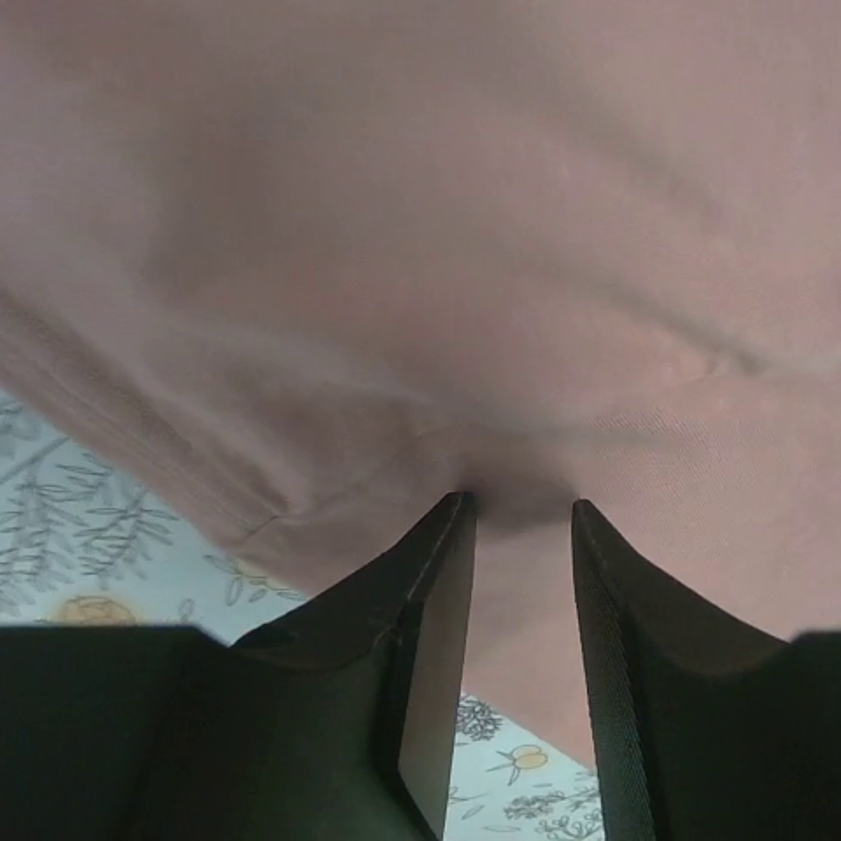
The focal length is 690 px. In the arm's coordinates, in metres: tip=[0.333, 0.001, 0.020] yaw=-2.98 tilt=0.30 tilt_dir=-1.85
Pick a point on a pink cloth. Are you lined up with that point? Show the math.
Pink cloth: pixel (734, 272)
Where the gripper would land: (514, 493)
Error right in the picture ≈ 0.043 m
Error up in the picture ≈ 0.050 m
Picture right, in the arm's axes = (cos(yaw), sin(yaw)) = (cos(-2.98), sin(-2.98)) = (-0.987, -0.161)
Picture up, in the arm's axes = (-sin(yaw), cos(yaw)) = (0.161, -0.987)
Move = error right * picture right + error up * picture up = 0.043 * (-0.987, -0.161) + 0.050 * (0.161, -0.987) = (-0.034, -0.056) m
Goal = tip + move = (0.333, 0.001) + (-0.034, -0.056) = (0.299, -0.055) m
Length of the move = sqrt((-0.034)^2 + (-0.056)^2) = 0.066 m
Lined up (within 0.02 m)? 0.066 >= 0.02, so no
